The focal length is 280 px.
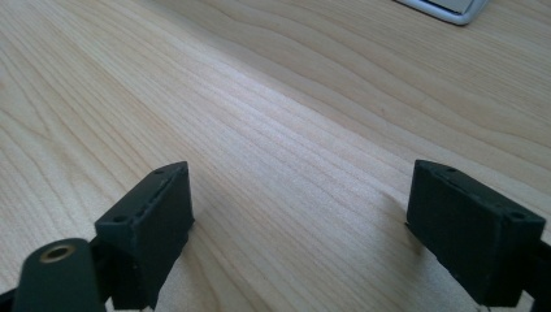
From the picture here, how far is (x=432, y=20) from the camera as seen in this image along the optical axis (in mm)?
155

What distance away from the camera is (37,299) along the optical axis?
0.146 feet

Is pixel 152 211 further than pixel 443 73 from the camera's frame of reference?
No

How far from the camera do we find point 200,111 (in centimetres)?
12.5

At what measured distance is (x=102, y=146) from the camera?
11.6 centimetres

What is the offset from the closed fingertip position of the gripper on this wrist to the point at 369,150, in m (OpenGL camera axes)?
(0.030, 0.009, -0.003)

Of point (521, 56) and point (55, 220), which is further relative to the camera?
point (521, 56)

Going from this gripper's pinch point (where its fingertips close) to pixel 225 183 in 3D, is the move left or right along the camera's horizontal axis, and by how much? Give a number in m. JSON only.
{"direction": "left", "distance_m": 0.028}

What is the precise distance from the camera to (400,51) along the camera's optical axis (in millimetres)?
143

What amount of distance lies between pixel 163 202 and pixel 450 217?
2.81 inches

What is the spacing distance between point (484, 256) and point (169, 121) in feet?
0.380

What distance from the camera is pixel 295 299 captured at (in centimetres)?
8.9

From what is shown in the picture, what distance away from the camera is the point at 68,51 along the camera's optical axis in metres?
0.144

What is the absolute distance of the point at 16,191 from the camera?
0.350ft

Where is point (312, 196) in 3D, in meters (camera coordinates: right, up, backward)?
(0.014, -0.015, -0.105)

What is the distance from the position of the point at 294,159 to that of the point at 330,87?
0.042m

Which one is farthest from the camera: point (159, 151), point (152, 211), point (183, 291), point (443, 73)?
point (443, 73)

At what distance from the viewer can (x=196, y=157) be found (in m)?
0.113

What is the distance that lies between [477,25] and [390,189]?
4.56 inches

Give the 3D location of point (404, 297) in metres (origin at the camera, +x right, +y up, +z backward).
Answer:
(0.041, -0.045, -0.089)

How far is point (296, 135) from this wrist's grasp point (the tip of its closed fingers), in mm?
16

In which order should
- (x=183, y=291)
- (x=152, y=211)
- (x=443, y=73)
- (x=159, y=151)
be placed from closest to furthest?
(x=152, y=211), (x=183, y=291), (x=159, y=151), (x=443, y=73)

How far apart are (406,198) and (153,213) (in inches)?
3.41

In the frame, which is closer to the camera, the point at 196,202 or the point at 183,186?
the point at 183,186

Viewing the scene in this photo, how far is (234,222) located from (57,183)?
71 mm

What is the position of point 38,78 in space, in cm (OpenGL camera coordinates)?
(-11.4, 3.7, -13.5)

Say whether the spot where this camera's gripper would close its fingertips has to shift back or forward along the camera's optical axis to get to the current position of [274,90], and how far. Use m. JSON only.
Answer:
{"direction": "forward", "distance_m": 0.018}
